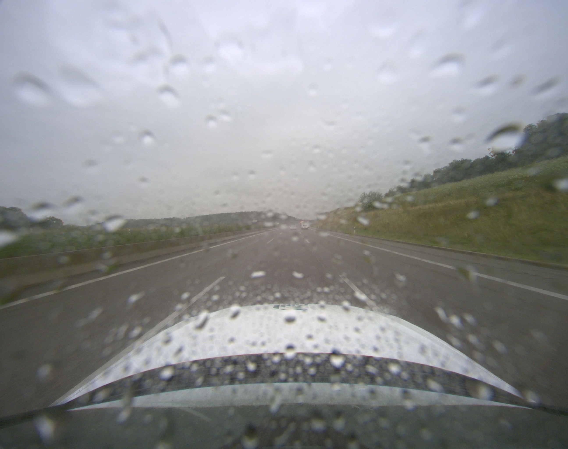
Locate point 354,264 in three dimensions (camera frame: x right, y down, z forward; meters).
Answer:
(2.45, 1.50, 7.88)

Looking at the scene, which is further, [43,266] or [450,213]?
[450,213]

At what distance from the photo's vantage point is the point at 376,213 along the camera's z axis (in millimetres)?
37524

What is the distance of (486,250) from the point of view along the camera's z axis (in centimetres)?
1060

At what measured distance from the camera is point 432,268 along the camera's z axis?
22.5 feet

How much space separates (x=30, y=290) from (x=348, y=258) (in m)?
9.98

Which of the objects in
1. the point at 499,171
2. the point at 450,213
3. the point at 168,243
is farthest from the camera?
the point at 499,171

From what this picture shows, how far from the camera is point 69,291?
519 cm

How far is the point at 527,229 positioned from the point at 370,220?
85.9ft

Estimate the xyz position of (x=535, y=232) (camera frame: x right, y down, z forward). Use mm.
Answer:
(12546, 490, 10780)

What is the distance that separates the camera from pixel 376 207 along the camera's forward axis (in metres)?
52.7

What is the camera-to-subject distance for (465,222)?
16201 mm

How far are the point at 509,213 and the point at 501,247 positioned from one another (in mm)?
3606

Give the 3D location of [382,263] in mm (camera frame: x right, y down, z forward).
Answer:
(3527, 1487, 7900)

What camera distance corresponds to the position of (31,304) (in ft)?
14.1

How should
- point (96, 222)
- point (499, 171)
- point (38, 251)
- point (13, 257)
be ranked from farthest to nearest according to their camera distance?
1. point (499, 171)
2. point (96, 222)
3. point (38, 251)
4. point (13, 257)

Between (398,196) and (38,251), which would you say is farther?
(398,196)

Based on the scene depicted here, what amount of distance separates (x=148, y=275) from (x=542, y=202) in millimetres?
20300

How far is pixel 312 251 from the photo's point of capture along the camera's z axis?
12.0 meters

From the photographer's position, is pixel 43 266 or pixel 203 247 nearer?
pixel 43 266

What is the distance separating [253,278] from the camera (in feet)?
20.1

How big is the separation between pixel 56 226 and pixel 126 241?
3066 millimetres

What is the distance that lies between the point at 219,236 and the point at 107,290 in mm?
15600
